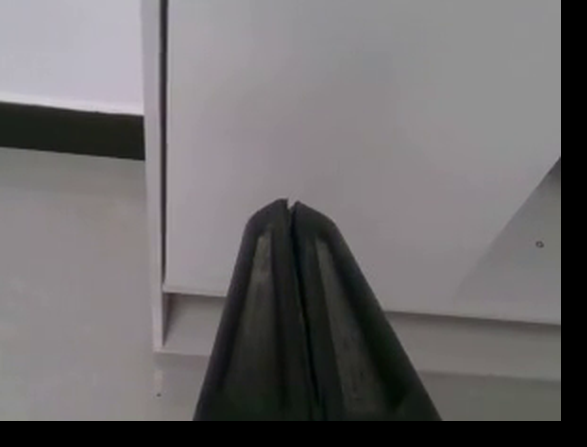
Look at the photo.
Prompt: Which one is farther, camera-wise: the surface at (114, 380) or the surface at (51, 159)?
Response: The surface at (51, 159)

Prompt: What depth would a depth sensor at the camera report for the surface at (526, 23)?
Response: Roughly 11.3 in

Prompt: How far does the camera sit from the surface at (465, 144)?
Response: Roughly 13.6 in

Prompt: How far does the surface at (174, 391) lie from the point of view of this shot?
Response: Roughly 21.4 in

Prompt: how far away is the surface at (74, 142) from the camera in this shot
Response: Roughly 25.5 in

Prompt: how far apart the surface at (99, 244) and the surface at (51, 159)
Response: Roughly 4.7 in

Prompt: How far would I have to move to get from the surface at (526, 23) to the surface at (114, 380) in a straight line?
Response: Roughly 16.9 in

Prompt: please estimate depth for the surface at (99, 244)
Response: Roughly 24.0 in

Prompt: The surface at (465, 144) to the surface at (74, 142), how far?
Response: Roughly 17.3 in

